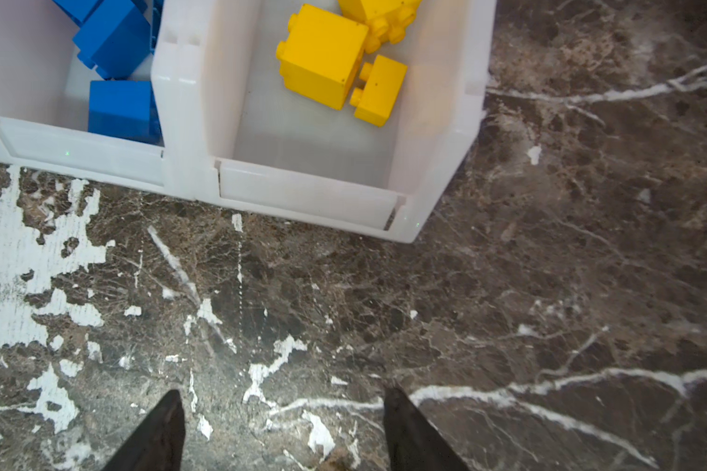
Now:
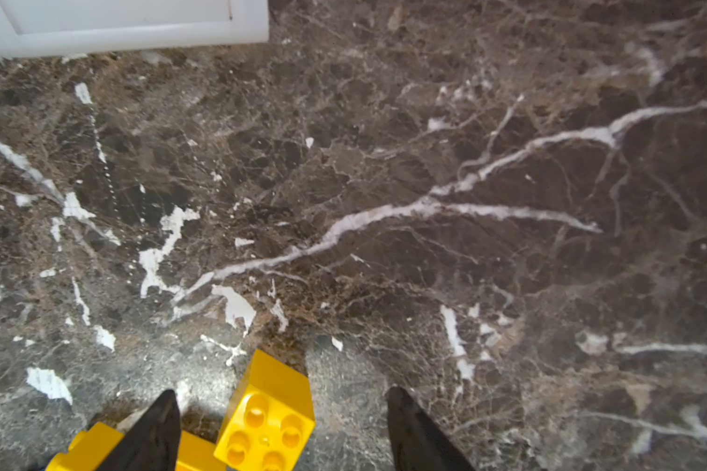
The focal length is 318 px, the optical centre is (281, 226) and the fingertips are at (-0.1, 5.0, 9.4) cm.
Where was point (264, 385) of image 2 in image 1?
out of view
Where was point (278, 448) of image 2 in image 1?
out of view
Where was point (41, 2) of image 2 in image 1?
[247, 184]
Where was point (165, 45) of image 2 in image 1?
[322, 224]
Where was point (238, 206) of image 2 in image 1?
[341, 350]
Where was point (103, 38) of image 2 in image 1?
[278, 212]
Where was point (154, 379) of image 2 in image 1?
out of view
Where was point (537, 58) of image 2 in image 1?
[627, 298]
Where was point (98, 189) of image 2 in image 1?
[229, 302]
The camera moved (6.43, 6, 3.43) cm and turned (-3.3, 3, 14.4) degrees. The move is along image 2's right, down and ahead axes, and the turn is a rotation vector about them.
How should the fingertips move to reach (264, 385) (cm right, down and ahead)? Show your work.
Same point in image 1: out of view, so can't triangulate
Depth ~ 13.6 cm
Right of the camera ~ -0.7 cm
Down from the camera ~ 6.4 cm
Offset = (right, down, depth) - fingertips = (-0.7, 6.4, 13.6) - (-0.1, 5.0, 9.4) = (-0.6, 1.4, 4.2) cm
Between the fingers? no
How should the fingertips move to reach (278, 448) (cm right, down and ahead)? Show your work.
Same point in image 1: out of view, so can't triangulate
Depth ~ 13.0 cm
Right of the camera ~ -0.1 cm
Down from the camera ~ 8.5 cm
Offset = (right, down, depth) - fingertips = (-0.1, 8.5, 13.0) - (-0.1, 5.0, 9.4) = (0.0, 3.5, 3.6) cm
Between the fingers? no
